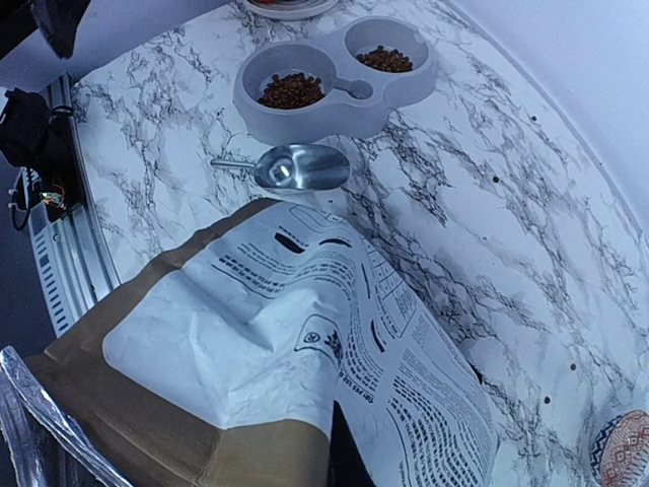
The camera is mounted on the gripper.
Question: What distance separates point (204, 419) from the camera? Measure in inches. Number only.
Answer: 3.5

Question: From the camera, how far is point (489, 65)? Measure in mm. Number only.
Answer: 495

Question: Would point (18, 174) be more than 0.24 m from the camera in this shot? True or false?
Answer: true

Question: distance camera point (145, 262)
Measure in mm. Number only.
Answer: 398

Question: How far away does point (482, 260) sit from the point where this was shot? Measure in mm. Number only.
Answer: 399

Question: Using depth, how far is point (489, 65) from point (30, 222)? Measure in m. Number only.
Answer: 0.788

